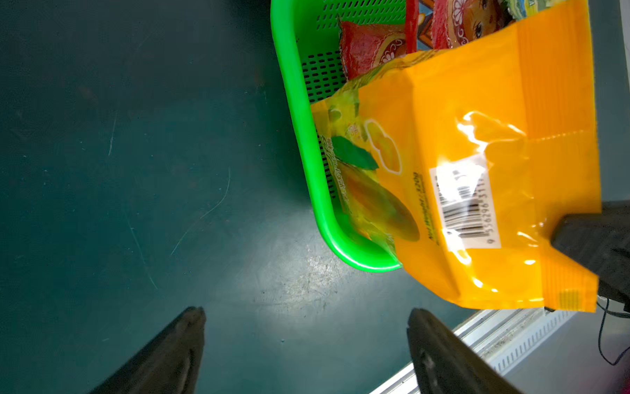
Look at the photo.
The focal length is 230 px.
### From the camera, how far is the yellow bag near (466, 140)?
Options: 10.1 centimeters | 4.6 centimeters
10.1 centimeters

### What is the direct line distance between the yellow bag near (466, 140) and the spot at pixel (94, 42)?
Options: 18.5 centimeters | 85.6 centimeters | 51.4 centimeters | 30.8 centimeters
30.8 centimeters

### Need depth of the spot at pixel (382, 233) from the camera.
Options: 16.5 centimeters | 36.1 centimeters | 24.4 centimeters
16.5 centimeters

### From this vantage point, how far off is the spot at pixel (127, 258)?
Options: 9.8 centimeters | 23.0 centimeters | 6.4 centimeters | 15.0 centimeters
23.0 centimeters

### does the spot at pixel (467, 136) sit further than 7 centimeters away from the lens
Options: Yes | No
Yes

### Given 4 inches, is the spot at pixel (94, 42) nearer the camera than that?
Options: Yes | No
No

